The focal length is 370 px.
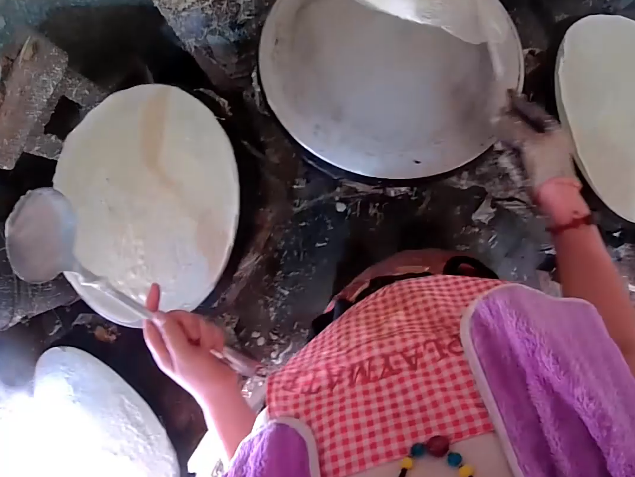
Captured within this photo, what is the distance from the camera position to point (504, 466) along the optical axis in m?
0.15

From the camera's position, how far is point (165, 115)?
49.6 centimetres

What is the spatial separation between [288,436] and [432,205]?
1130mm

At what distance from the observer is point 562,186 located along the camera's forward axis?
340mm

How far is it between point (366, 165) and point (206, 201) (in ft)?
0.74

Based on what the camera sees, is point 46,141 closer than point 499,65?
No

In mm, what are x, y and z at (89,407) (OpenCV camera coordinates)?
(-438, 311, 530)

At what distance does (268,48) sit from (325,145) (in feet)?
0.56

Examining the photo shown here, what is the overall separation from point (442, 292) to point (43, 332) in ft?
4.44

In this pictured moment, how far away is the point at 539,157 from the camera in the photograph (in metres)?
0.35

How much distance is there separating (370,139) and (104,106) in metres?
0.45

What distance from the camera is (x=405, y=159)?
463mm

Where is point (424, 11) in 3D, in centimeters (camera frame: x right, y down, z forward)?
(14.2, -32.0, 42.3)

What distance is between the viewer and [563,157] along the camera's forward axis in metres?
0.34

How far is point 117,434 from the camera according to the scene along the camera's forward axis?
53.7cm

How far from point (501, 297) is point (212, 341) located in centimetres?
30.1

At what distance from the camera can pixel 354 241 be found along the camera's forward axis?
4.321 feet

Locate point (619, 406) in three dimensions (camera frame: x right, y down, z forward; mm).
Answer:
(168, 99, 137)

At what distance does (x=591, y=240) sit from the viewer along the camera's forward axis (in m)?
0.31
